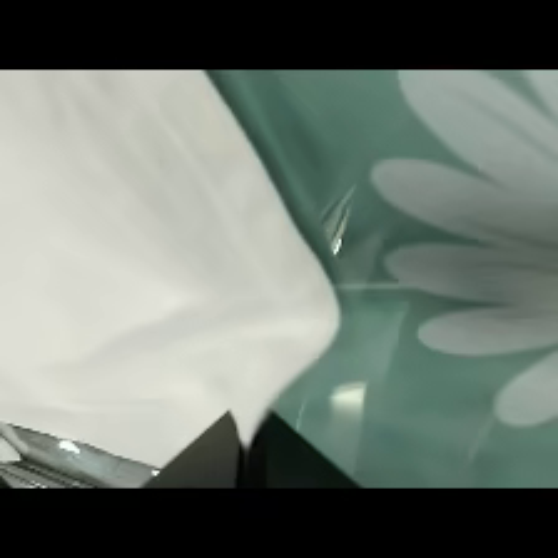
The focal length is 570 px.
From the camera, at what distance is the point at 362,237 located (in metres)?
0.151

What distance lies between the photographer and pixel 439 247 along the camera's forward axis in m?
0.141

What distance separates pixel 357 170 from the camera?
0.136 m

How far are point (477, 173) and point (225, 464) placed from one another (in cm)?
8.9

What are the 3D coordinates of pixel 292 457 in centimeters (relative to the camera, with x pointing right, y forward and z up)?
(1.3, 14.8, -3.8)

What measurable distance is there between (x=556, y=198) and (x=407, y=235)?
3.5 centimetres

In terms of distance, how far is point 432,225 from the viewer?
137 mm

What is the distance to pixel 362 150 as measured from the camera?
13.2 centimetres

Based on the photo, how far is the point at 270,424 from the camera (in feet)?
0.563

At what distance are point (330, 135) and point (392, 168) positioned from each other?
0.016 metres

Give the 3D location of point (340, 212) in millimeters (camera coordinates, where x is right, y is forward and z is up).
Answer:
(25, 149, 25)

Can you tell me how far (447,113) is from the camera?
0.115 m

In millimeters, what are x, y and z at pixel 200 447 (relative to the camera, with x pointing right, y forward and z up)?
(-11, 154, -37)

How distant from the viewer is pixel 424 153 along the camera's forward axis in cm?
12.4

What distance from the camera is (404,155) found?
127 millimetres

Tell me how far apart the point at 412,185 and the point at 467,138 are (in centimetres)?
1.7

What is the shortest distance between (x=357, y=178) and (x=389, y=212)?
1.2 centimetres
